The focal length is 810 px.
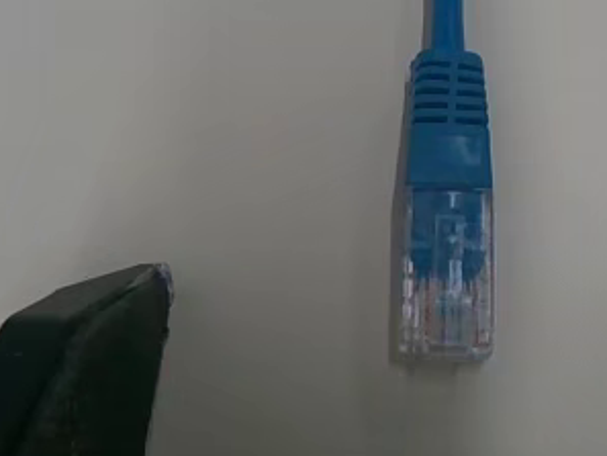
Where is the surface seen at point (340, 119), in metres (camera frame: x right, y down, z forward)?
(0.005, -0.015, 0.114)

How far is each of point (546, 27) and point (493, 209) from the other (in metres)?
0.031

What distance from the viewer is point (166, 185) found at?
0.115 meters

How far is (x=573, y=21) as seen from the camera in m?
0.114

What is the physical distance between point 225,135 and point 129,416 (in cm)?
4.4

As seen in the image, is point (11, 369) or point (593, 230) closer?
point (11, 369)

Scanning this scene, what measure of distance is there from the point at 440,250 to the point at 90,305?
0.043 metres

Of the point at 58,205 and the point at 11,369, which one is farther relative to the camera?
the point at 58,205

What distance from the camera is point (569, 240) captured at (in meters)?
0.105

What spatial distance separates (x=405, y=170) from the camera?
0.111m

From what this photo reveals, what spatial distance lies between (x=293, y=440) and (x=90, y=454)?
31mm

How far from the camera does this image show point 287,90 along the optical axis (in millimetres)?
117

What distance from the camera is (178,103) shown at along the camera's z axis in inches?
4.66

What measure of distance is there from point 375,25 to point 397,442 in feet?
0.194

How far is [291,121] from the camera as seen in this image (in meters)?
0.115

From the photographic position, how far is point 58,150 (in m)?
0.119

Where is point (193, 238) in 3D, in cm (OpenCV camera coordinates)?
(-1.5, 0.1, 11.2)

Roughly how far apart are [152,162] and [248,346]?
3.0cm

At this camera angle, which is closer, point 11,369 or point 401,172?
point 11,369

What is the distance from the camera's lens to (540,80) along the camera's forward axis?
0.112 metres

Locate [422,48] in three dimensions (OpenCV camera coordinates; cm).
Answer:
(1.7, -2.6, 11.6)
